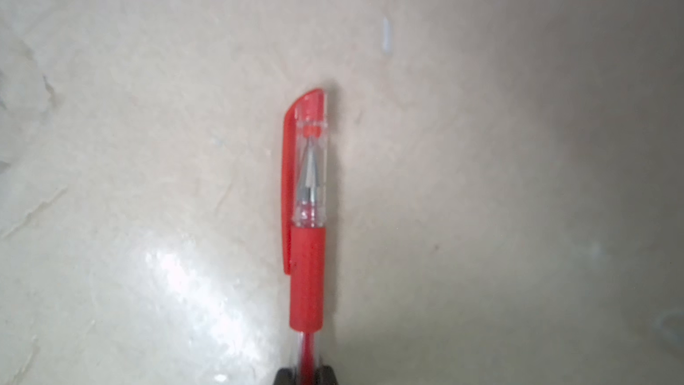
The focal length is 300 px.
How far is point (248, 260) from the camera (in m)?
0.101
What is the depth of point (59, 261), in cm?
11.3
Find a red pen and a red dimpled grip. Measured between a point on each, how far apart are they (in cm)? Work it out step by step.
Red pen: pixel (304, 131), depth ~ 9.0 cm
Red dimpled grip: pixel (307, 238), depth ~ 8.8 cm
Difference in the image plane ~ 3.0 cm
Depth difference = 9.0 - 8.8 = 0.2 cm
Distance = sqrt(difference in the image plane**2 + depth difference**2) = sqrt(3.0**2 + 0.2**2) = 3.0 cm
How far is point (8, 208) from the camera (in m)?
0.115
